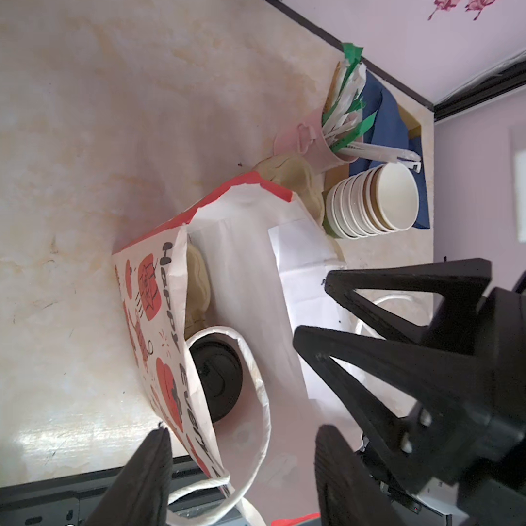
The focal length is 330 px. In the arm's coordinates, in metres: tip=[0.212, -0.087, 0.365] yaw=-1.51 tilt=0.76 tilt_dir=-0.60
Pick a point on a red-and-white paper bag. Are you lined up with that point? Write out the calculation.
Red-and-white paper bag: pixel (144, 307)
Going straight down, the gripper lands at: (93, 338)
Offset right in the picture ≈ 0.018 m
Offset up in the picture ≈ 0.036 m
Picture right, in the arm's axes = (cos(yaw), sin(yaw)) = (cos(-1.51), sin(-1.51)) = (0.061, -0.998)
Picture up, in the arm's axes = (-sin(yaw), cos(yaw)) = (0.998, 0.061)
Move = offset right × picture right + offset up × picture up = 0.018 × (0.061, -0.998) + 0.036 × (0.998, 0.061) = (0.037, -0.016) m
Goal = tip + move = (0.212, -0.087) + (0.037, -0.016) = (0.249, -0.103) m
Distance to move = √(0.037² + (-0.016)²) = 0.040 m
Lined up (within 0.02 m)? 0.040 ≥ 0.02, so no
